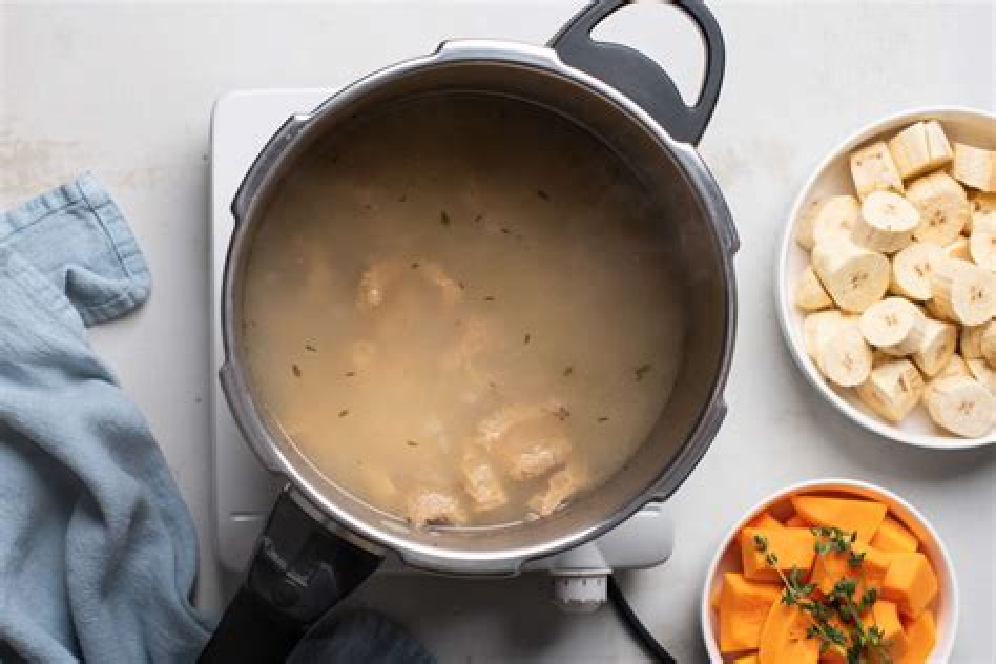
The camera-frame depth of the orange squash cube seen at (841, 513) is 114.1 cm.
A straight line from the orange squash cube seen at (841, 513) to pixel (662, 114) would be 24.8 cm long.
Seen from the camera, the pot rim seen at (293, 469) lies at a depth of 98.8 cm.
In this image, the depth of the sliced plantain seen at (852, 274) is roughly 113.5 cm.
